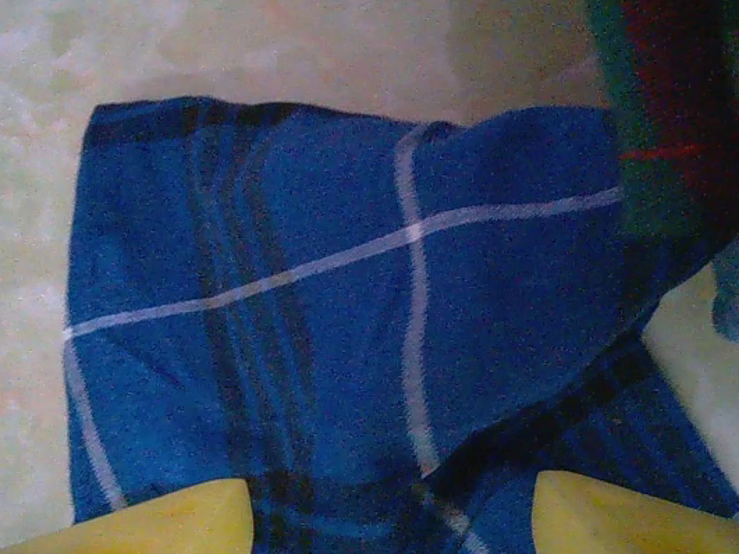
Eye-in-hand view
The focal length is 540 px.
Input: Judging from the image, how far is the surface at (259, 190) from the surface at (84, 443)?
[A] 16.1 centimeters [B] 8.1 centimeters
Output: [B]
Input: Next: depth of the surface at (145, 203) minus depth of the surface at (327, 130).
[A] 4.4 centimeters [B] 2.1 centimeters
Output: [B]
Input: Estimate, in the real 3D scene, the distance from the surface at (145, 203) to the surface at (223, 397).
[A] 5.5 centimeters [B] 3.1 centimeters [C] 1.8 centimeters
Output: [A]
